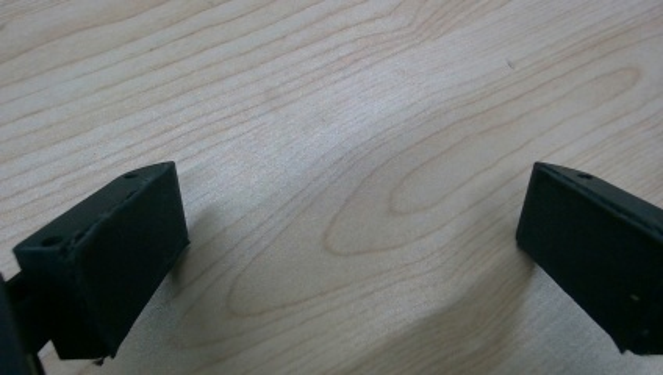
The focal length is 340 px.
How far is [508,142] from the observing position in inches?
4.16

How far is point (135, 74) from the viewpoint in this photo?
112 millimetres

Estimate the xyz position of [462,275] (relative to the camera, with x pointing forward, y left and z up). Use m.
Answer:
(0.090, -0.035, -0.024)

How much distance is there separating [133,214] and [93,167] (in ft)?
0.162

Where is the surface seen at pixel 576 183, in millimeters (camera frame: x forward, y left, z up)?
(66, -49, 1)

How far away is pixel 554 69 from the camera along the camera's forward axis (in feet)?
0.384

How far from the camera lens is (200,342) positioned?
83 mm

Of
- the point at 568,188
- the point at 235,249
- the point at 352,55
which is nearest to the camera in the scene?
the point at 568,188

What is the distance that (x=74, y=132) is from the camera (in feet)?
0.340

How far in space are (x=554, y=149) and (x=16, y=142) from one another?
0.165 m

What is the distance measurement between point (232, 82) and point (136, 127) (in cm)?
3.3

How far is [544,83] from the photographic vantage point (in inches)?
4.52

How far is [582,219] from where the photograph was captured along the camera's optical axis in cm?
6.5

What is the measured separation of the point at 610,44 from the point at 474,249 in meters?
0.097

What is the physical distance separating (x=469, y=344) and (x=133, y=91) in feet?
0.408

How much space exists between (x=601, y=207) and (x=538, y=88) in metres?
0.069

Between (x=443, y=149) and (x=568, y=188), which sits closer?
(x=568, y=188)

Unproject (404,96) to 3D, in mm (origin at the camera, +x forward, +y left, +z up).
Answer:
(111, -24, 30)

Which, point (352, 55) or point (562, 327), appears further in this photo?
point (352, 55)

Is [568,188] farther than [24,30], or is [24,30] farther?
[24,30]

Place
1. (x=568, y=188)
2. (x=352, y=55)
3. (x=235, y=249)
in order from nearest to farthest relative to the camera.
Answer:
(x=568, y=188), (x=235, y=249), (x=352, y=55)

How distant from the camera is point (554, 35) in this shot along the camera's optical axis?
0.123m

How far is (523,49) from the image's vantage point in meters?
0.120
